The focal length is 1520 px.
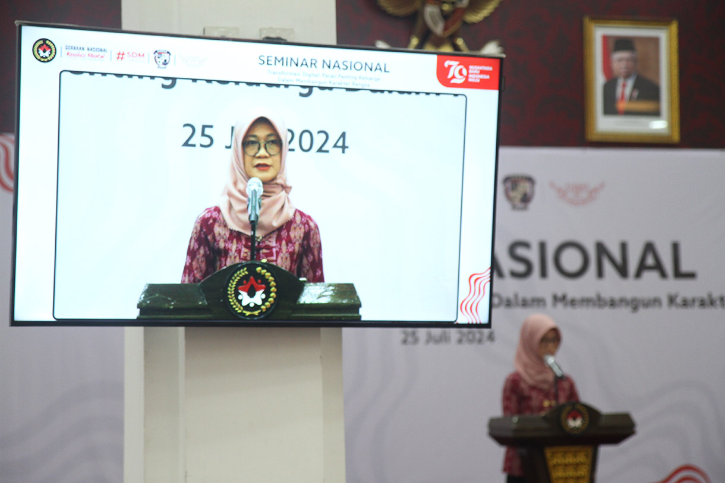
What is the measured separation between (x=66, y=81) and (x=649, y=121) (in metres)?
5.43

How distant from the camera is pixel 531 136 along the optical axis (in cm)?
847

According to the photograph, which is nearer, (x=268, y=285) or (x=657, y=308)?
(x=268, y=285)

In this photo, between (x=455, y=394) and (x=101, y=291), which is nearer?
(x=101, y=291)

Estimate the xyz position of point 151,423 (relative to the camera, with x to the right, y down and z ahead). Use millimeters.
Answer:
(-558, 481, 4008)

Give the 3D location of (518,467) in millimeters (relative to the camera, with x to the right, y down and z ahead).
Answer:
(643, 933, 6250)

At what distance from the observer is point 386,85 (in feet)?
13.2

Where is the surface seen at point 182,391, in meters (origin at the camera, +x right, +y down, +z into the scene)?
(-0.47, 0.39, 3.97)

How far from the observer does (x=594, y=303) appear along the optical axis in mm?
8242

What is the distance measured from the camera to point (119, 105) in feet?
12.2

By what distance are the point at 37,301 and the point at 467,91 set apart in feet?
4.27

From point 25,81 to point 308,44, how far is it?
2.41ft

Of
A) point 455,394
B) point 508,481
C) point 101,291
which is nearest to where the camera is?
point 101,291

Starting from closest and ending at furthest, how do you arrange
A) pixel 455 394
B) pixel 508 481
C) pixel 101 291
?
1. pixel 101 291
2. pixel 508 481
3. pixel 455 394

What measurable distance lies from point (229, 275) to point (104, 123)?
488 millimetres

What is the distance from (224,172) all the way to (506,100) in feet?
15.8

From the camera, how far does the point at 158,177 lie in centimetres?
375

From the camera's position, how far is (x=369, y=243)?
3.98 metres

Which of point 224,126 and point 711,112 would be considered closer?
point 224,126

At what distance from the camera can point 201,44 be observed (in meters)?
3.78

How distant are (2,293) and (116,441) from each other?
886 mm

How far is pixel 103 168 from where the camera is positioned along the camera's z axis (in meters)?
3.69

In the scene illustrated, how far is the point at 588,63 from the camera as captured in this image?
8.53 meters
